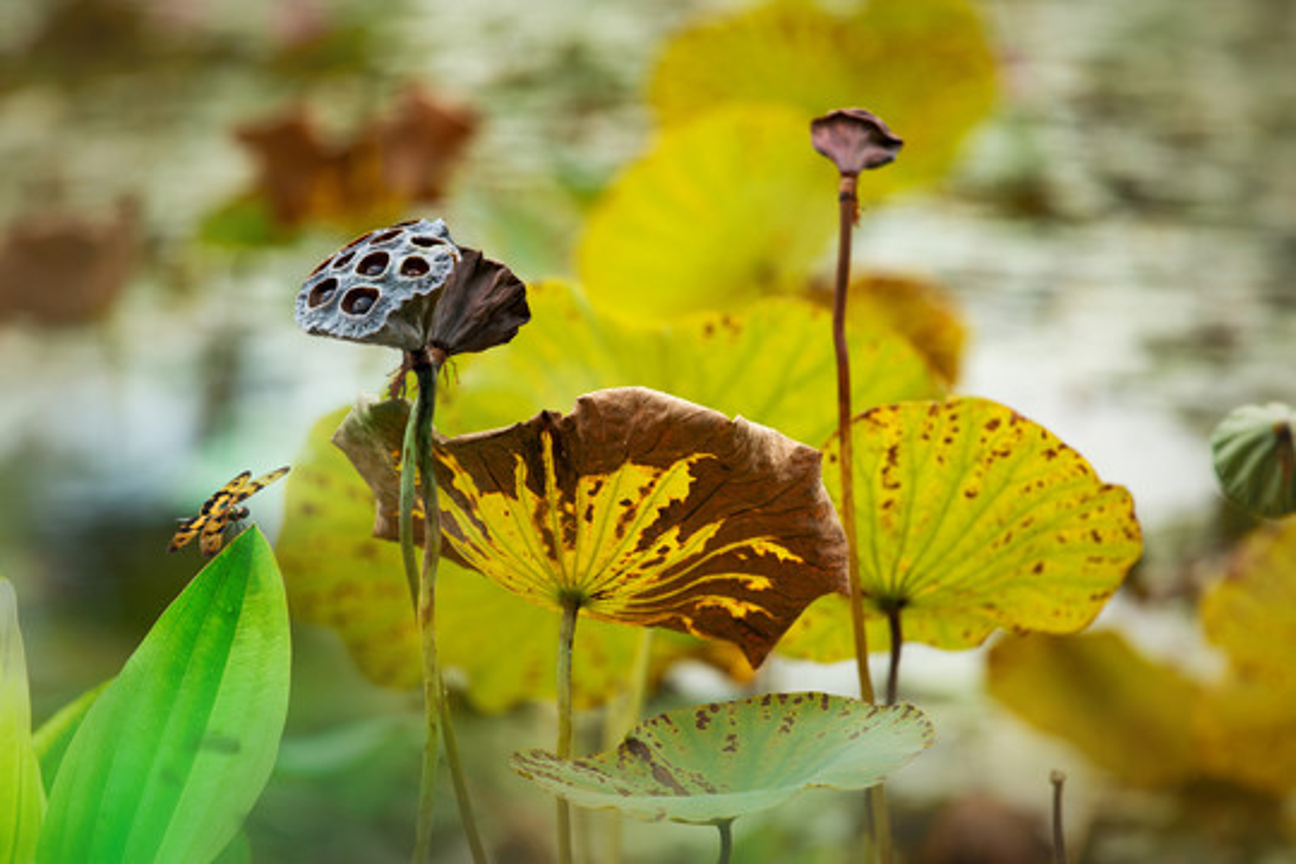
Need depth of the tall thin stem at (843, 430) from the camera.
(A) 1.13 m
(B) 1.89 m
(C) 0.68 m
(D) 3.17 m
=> (A) 1.13 m
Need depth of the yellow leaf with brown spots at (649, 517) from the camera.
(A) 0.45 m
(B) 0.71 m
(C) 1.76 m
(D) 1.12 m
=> (D) 1.12 m
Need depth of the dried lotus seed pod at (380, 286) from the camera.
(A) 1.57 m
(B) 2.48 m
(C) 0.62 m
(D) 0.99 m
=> (D) 0.99 m
